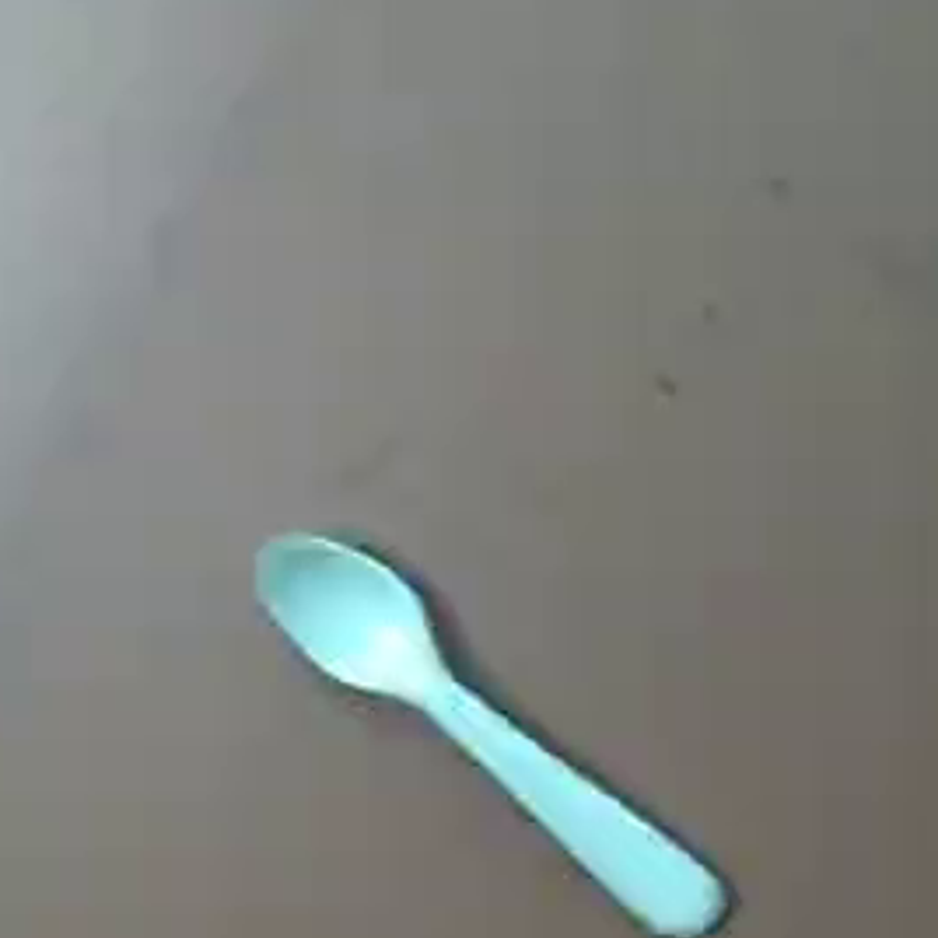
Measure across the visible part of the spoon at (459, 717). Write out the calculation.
Physical size ≈ 16.4 cm
Edges: (272, 539), (690, 937)
Size in the image = √((690 − 272)² + (937 − 539)²) = 577 px
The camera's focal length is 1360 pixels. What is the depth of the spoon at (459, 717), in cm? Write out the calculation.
Distance from the camera = focal length × physical size ÷ size in the image = 1360 × 16.4 ÷ 577 = 38.7 cm
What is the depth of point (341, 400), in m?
0.377
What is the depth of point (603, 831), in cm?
38.3
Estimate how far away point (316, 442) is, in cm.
38.1
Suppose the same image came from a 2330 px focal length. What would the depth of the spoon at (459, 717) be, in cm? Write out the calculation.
Distance from the camera = focal length × physical size ÷ size in the image = 2330 × 16.4 ÷ 577 = 66.2 cm
